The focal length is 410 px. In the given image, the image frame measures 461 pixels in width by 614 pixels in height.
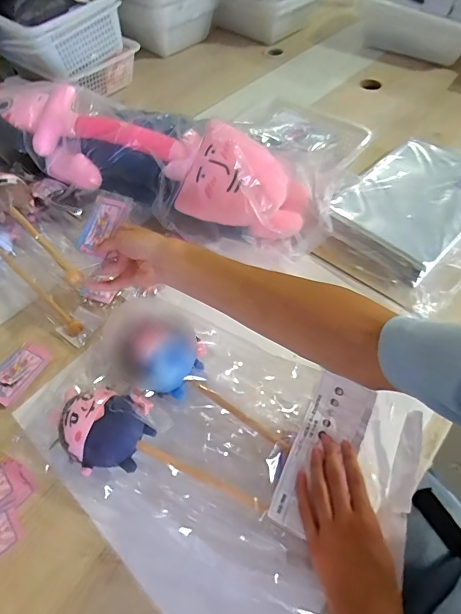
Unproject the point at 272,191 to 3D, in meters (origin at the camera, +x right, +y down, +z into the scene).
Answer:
(0.067, -0.185, 0.636)

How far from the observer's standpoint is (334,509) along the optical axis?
0.461 metres

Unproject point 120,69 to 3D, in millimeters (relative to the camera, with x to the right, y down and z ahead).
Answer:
(-300, -652, 1044)

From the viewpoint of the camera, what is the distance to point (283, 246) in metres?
0.653

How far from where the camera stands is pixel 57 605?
0.476 metres

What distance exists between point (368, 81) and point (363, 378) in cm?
99.7

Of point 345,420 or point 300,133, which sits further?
point 300,133

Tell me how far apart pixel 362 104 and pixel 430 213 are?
1.700ft

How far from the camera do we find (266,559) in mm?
473

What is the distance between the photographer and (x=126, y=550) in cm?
49.1

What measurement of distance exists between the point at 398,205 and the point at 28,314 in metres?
0.651

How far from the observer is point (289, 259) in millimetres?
658

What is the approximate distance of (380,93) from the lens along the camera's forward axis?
1.042m

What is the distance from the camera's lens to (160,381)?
0.550 meters

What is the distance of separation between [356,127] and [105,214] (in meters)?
0.563

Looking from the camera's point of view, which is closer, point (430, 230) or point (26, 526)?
point (26, 526)

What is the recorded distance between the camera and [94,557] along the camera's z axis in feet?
1.621

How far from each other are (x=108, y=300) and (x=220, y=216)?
23.3 centimetres

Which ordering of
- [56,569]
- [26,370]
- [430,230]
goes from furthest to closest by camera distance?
1. [430,230]
2. [26,370]
3. [56,569]

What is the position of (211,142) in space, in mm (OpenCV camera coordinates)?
(-30, -266, 630)

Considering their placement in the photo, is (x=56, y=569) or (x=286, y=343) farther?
(x=56, y=569)

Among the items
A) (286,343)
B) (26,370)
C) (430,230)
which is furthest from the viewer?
(430,230)

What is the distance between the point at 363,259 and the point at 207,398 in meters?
0.352
